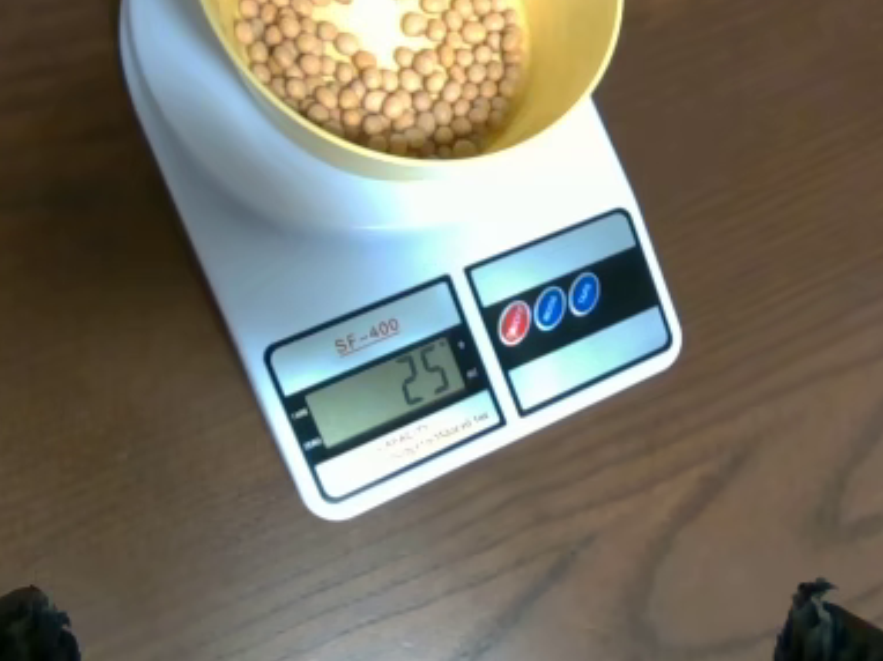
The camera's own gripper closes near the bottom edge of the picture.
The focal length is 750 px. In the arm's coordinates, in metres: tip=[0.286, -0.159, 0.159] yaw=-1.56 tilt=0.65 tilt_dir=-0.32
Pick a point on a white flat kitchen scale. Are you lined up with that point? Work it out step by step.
White flat kitchen scale: pixel (220, 239)
Going straight down, the gripper lands at: (308, 549)
Offset right in the picture ≈ -0.033 m
Offset up in the picture ≈ 0.097 m
Picture right, in the arm's axes = (cos(yaw), sin(yaw)) = (cos(-1.56), sin(-1.56)) = (0.011, -1.000)
Picture up, in the arm's axes = (-sin(yaw), cos(yaw)) = (1.000, 0.011)
Move = offset right × picture right + offset up × picture up = -0.033 × (0.011, -1.000) + 0.097 × (1.000, 0.011) = (0.097, 0.034) m
Goal = tip + move = (0.286, -0.159) + (0.097, 0.034) = (0.383, -0.125) m
Distance to move = √(0.097² + 0.034²) = 0.103 m
Lined up (within 0.02 m)? 0.103 ≥ 0.02, so no
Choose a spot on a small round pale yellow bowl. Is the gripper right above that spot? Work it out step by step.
Small round pale yellow bowl: pixel (592, 56)
Going straight down, the gripper lands at: (308, 549)
Offset right in the picture ≈ 0.068 m
Offset up in the picture ≈ 0.141 m
Picture right, in the arm's axes = (cos(yaw), sin(yaw)) = (cos(-1.56), sin(-1.56)) = (0.011, -1.000)
Picture up, in the arm's axes = (-sin(yaw), cos(yaw)) = (1.000, 0.011)
Move = offset right × picture right + offset up × picture up = 0.068 × (0.011, -1.000) + 0.141 × (1.000, 0.011) = (0.142, -0.066) m
Goal = tip + move = (0.286, -0.159) + (0.142, -0.066) = (0.428, -0.225) m
Distance to move = √(0.142² + (-0.066)²) = 0.157 m
Lined up (within 0.02 m)? 0.157 ≥ 0.02, so no
